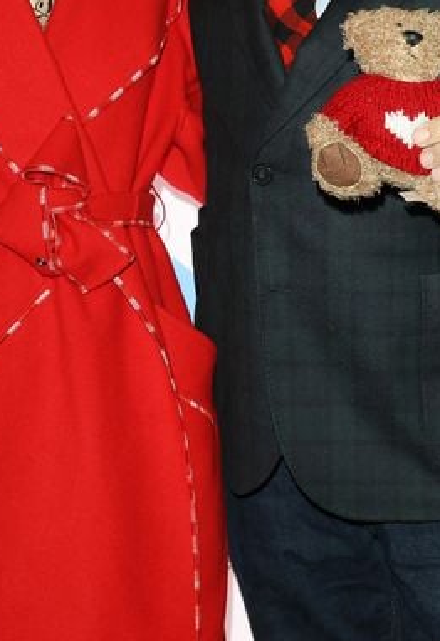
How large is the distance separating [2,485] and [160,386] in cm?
23

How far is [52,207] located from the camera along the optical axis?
2.01m

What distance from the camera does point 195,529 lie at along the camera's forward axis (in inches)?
83.8

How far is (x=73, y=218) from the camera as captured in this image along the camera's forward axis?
202cm

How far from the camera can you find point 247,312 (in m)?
2.17

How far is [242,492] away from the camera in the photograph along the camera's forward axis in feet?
7.27

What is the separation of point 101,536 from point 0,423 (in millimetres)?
189

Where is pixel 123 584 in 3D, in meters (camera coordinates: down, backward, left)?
(0.33, -2.10, 0.12)

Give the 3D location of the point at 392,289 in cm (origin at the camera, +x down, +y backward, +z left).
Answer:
(-4, -208, -22)

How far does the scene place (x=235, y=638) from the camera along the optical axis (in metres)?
3.06

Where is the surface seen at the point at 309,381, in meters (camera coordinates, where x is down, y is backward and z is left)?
(0.08, -2.12, -0.11)

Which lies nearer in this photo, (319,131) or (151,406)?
(319,131)

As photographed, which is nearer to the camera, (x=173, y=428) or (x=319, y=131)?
(x=319, y=131)

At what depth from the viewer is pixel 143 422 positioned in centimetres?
211

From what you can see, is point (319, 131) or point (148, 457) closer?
point (319, 131)

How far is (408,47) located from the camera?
1.73m

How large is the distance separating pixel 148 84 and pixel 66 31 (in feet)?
0.49

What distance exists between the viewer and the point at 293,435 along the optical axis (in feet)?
6.98

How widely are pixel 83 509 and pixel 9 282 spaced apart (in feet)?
0.97

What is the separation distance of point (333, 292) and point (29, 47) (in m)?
0.49

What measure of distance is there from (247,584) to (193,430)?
321 millimetres
